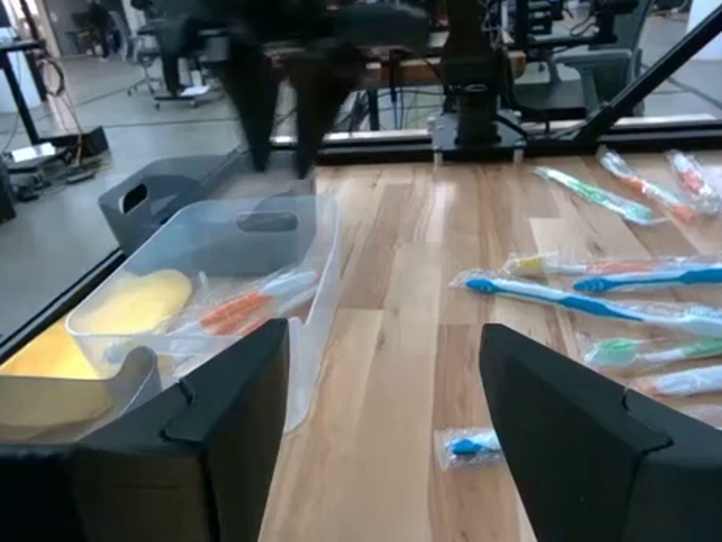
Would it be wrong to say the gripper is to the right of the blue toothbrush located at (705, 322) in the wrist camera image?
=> yes
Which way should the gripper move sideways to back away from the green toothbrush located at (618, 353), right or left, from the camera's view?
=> left
